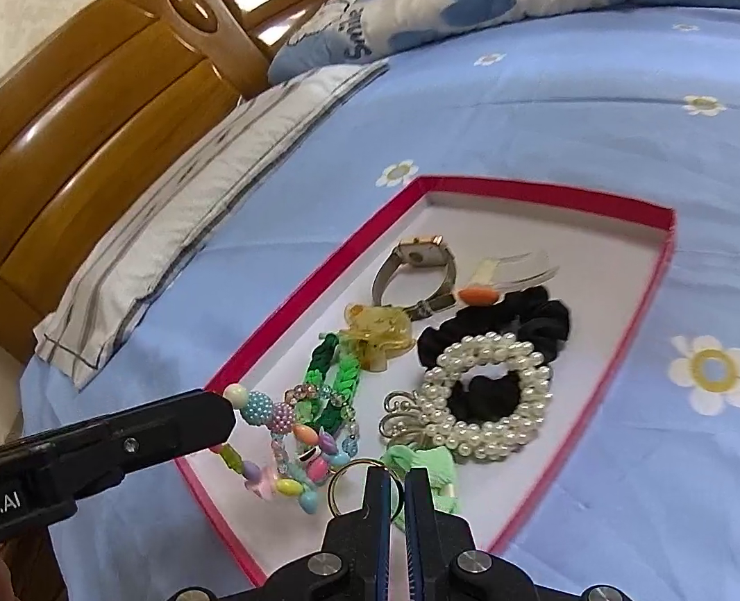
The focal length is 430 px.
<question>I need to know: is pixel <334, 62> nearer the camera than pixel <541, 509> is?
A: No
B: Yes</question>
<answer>A</answer>
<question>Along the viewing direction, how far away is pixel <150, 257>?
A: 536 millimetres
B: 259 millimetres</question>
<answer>A</answer>
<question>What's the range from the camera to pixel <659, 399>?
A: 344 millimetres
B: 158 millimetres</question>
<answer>B</answer>
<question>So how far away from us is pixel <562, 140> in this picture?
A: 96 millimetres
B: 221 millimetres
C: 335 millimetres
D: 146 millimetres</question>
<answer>C</answer>
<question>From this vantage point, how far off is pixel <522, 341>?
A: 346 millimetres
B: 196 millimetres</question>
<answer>B</answer>
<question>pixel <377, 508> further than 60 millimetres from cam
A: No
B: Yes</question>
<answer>B</answer>
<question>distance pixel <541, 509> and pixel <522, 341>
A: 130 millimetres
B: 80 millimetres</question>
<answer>B</answer>
